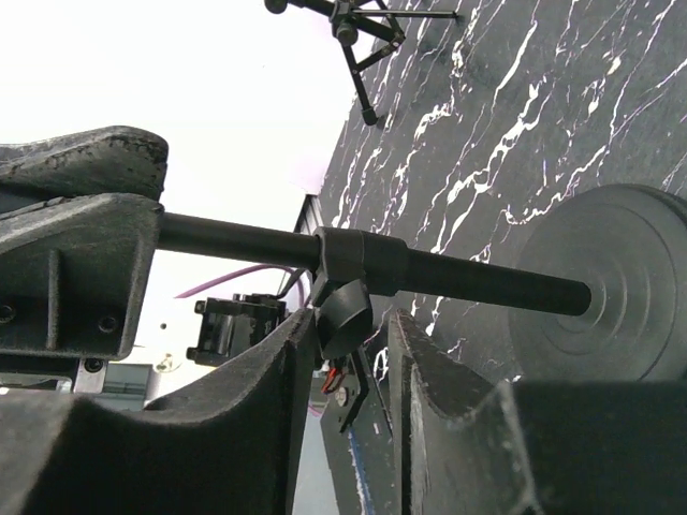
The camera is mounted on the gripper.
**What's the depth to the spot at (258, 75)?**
0.643 m

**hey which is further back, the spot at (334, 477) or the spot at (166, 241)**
The spot at (334, 477)

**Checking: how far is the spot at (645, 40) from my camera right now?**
0.222 m

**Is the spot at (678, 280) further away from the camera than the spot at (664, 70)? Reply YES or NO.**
NO

